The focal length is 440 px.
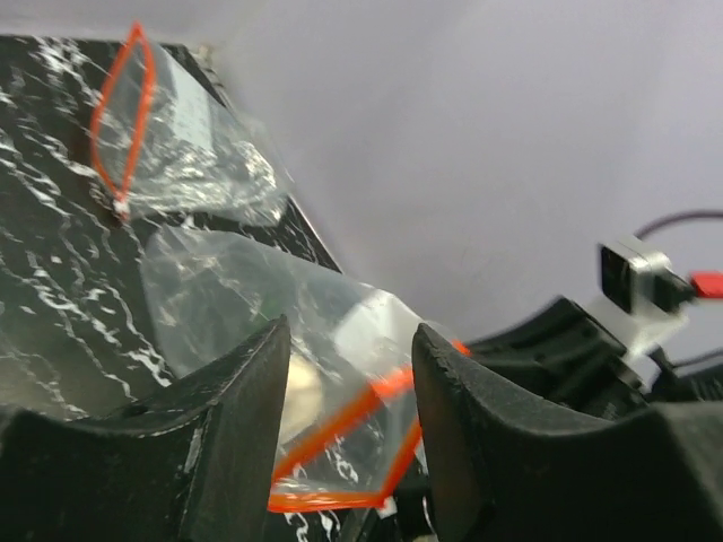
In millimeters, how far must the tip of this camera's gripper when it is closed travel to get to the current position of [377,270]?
675

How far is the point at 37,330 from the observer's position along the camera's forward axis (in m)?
0.39

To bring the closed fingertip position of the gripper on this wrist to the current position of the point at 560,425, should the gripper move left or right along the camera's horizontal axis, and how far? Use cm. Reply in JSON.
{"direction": "right", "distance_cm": 3.2}

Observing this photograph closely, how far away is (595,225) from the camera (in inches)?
25.48

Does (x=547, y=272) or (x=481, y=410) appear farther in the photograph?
(x=547, y=272)

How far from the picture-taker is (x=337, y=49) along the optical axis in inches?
28.38

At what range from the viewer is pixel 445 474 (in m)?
0.09

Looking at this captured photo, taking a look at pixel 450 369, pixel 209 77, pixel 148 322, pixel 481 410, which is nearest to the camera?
pixel 481 410

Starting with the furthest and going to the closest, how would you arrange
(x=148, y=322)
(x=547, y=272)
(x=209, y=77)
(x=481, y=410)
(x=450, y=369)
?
(x=209, y=77), (x=547, y=272), (x=148, y=322), (x=450, y=369), (x=481, y=410)

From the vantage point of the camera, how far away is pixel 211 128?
56.5 cm

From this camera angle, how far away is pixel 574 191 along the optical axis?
643mm

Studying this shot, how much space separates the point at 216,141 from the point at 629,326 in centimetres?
49.8

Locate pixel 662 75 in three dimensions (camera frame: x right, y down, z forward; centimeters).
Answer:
(39.3, -25.3, 55.6)

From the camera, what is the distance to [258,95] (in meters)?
0.81

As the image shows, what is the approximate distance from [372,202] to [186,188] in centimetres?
33.6

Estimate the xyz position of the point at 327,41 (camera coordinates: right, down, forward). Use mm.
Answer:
(-44, -383, 724)

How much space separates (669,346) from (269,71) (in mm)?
792

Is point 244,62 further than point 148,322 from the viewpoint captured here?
Yes

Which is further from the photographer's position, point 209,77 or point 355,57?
point 209,77

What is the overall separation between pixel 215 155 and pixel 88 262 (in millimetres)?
206

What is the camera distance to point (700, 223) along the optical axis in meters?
0.59

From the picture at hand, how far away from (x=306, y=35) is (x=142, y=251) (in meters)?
0.47

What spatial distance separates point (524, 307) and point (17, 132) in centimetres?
72.2

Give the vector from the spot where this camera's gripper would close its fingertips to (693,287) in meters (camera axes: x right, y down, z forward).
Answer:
(0.204, -0.011, 0.111)

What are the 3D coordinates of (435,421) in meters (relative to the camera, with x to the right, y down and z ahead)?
(0.019, 0.034, 0.102)

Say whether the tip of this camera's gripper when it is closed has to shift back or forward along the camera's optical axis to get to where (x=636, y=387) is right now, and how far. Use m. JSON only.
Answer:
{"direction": "forward", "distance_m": 0.128}

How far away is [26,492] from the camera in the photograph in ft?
0.12
